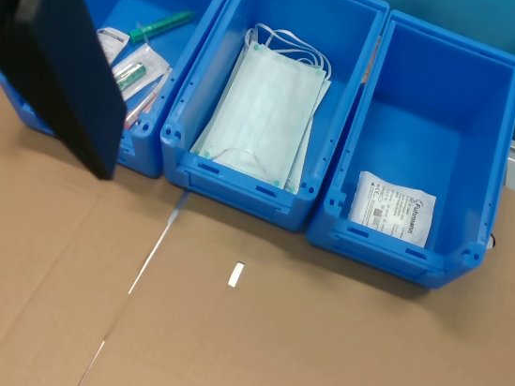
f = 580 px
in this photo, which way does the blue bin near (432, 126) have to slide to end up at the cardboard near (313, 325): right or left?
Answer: left
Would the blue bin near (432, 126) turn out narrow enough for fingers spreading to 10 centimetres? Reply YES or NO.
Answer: NO
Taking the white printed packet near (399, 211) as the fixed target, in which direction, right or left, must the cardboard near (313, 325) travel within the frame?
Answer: right
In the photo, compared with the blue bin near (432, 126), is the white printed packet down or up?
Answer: down
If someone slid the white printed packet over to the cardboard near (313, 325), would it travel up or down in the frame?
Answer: down
